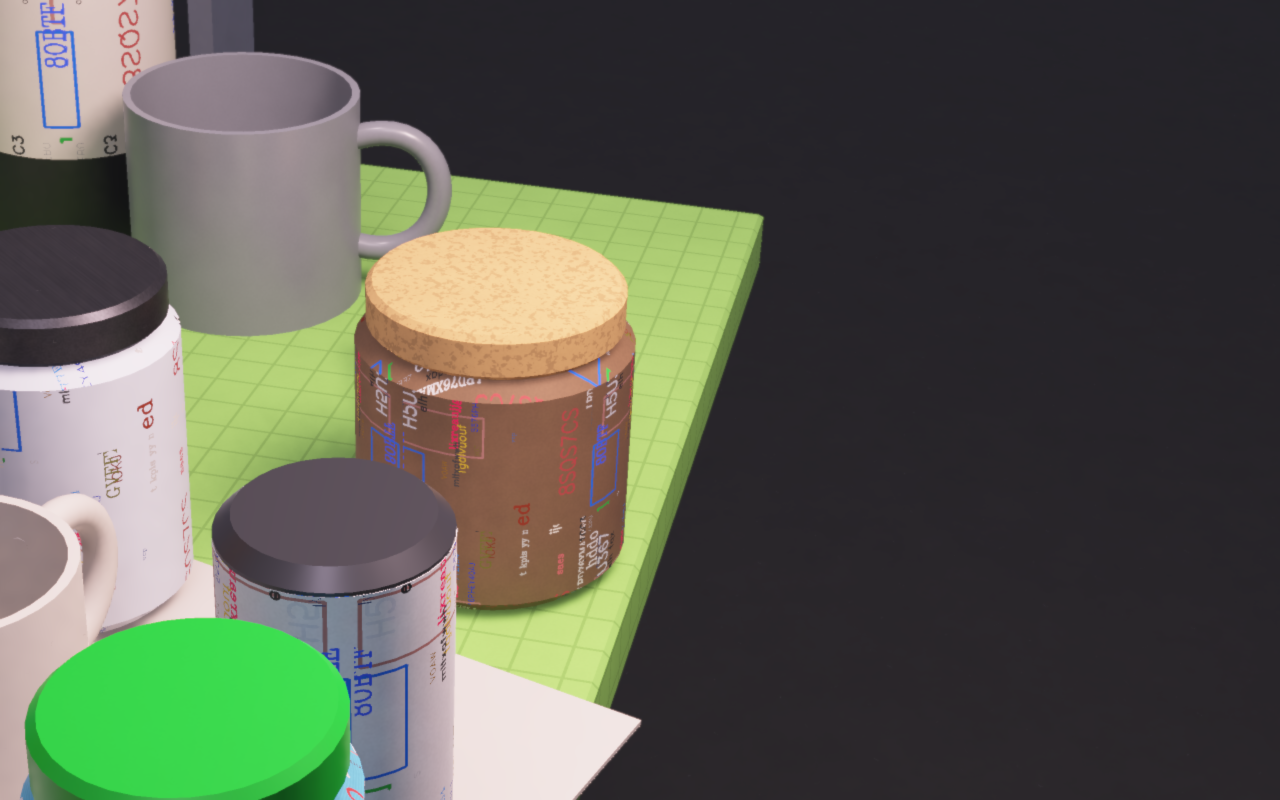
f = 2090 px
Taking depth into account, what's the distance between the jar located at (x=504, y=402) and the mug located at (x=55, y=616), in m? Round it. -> I'd say 0.15 meters.
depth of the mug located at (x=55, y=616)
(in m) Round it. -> About 0.52 meters.
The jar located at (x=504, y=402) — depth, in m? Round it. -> That's 0.62 meters.
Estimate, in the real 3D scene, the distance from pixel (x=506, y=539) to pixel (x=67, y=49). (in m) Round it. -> Looks like 0.33 meters.
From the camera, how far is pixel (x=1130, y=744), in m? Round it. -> It's 2.03 meters away.
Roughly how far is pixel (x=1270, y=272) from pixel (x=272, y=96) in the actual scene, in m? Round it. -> It's about 2.42 meters.
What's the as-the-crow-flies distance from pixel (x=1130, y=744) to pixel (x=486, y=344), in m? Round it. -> I'd say 1.55 meters.
